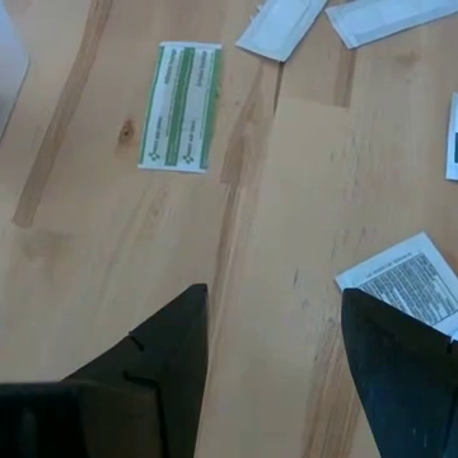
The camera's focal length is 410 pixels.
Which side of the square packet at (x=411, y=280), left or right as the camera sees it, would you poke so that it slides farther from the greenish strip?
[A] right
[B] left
B

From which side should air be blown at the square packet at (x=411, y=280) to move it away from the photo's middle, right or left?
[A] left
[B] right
A

